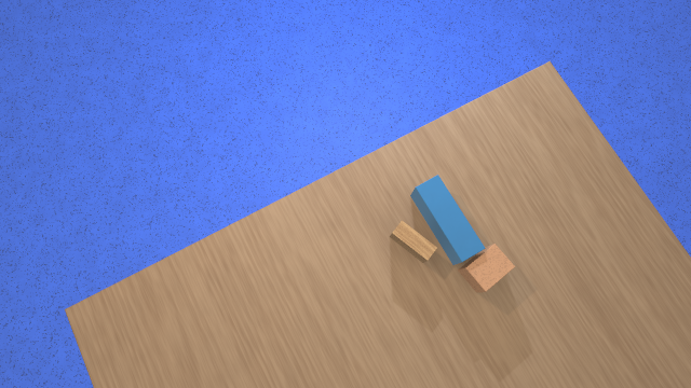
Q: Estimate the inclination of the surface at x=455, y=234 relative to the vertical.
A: 90 degrees
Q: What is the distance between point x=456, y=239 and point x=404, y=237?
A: 4 inches
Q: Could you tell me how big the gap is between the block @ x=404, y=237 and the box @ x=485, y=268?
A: 2 inches
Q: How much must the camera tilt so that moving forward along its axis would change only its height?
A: 14 degrees
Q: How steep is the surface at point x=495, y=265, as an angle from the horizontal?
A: 0 degrees
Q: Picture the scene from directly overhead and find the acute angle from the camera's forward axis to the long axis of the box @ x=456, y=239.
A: 29 degrees
